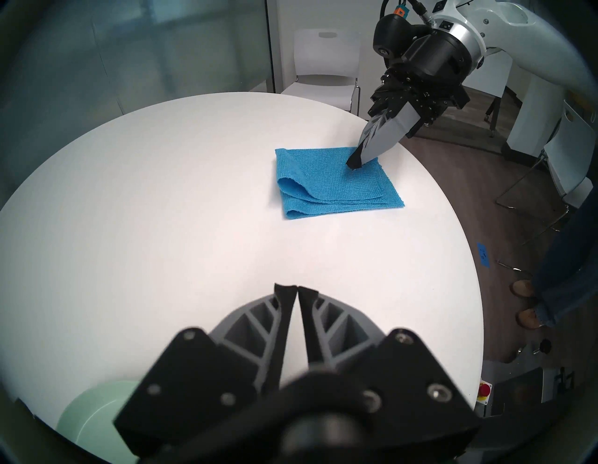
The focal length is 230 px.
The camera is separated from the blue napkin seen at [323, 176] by 0.29 m.
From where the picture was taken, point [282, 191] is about 0.27 m away.
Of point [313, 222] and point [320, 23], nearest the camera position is point [313, 222].
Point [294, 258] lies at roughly 0.22 m from the camera.
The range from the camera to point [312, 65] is 1.48 m.
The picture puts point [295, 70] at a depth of 1.54 m.
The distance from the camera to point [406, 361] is 0.06 m.
